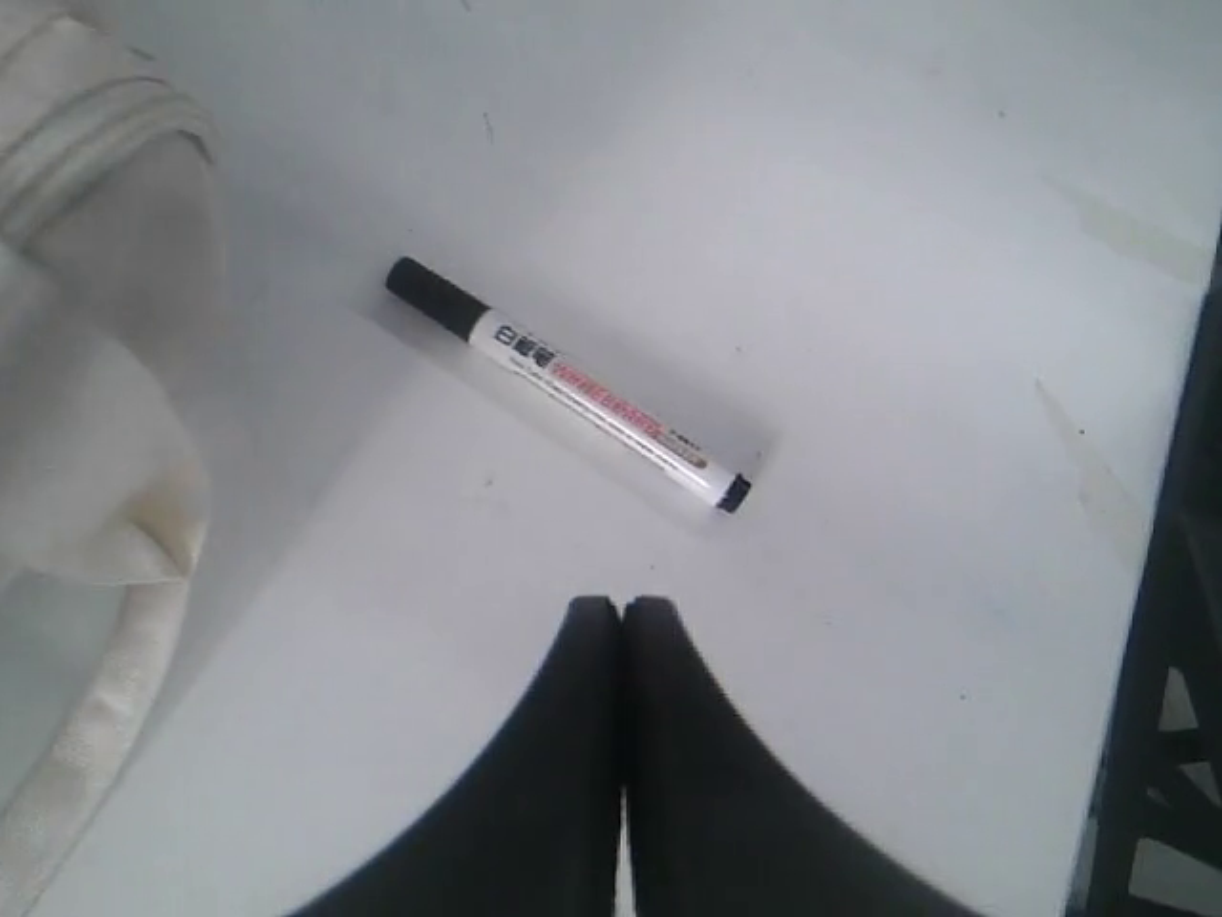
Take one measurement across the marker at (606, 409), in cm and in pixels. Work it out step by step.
Actual size ≈ 13.9 cm
Opposite edges: (393, 267), (743, 500)
Size in the image = √((743 − 393)² + (500 − 267)²) = 420 px
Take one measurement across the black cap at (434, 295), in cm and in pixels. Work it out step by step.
Actual size ≈ 3.5 cm
Opposite edges: (392, 268), (476, 323)
Size in the image = √((476 − 392)² + (323 − 268)²) = 100 px
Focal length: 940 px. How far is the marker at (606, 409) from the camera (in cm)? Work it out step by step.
Depth = focal length × actual size ÷ size in the image = 940 × 13.9 ÷ 420 = 31.1 cm
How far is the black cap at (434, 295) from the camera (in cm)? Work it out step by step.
Depth = focal length × actual size ÷ size in the image = 940 × 3.5 ÷ 100 = 32.9 cm
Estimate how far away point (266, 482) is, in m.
0.294
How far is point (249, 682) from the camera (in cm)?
26.4
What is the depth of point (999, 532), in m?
0.318
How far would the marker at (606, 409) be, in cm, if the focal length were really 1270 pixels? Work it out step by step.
Depth = focal length × actual size ÷ size in the image = 1270 × 13.9 ÷ 420 = 42.0 cm
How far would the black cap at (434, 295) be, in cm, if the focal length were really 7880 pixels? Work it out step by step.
Depth = focal length × actual size ÷ size in the image = 7880 × 3.5 ÷ 100 = 275.8 cm
